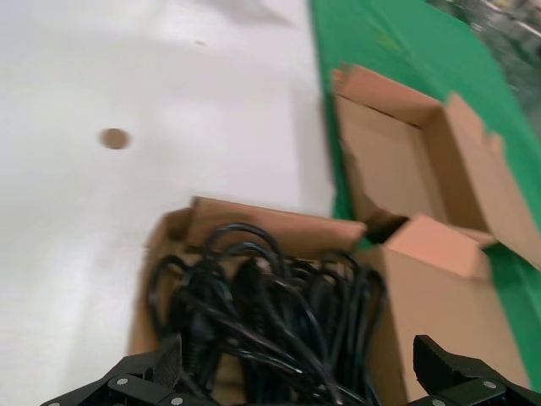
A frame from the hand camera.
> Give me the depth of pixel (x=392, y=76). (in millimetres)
Around 621 mm
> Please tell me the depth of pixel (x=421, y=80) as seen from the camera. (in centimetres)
Around 65.7 cm
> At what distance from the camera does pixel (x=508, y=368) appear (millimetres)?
Around 383 mm
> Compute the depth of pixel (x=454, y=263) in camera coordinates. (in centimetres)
Around 40.6 cm
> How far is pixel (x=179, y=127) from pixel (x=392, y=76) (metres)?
Around 0.443 m
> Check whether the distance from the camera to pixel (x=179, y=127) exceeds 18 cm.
Yes
